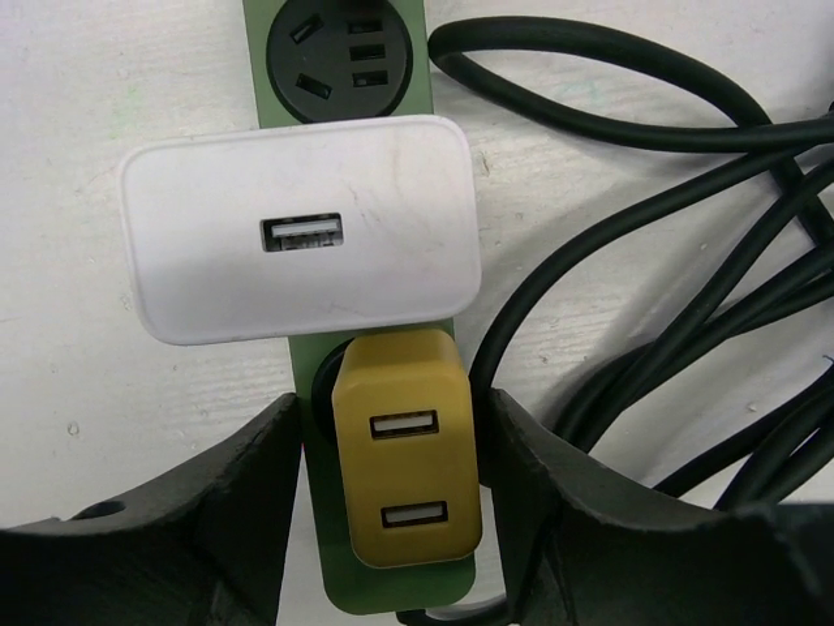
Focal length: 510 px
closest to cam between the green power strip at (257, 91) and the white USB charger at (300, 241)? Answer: the white USB charger
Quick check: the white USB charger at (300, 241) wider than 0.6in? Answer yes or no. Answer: yes
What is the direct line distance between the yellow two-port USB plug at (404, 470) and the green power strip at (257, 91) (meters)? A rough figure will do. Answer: 0.10m
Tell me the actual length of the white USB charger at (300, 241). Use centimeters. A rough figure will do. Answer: 7cm
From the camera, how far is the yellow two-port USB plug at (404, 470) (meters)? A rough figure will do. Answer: 0.10m
